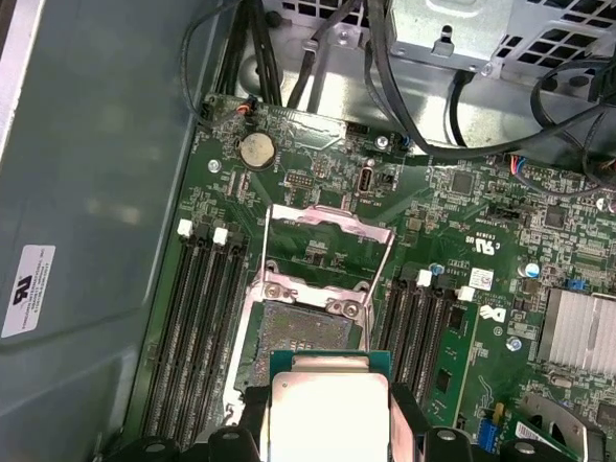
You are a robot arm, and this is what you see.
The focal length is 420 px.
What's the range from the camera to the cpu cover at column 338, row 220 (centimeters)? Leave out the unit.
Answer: 24.0
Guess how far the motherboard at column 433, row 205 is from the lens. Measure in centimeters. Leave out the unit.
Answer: 24.6
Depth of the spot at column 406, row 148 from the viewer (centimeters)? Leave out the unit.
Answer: 24.7
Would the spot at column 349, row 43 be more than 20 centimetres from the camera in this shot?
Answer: Yes.
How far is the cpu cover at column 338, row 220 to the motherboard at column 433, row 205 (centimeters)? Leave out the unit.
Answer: 5.8
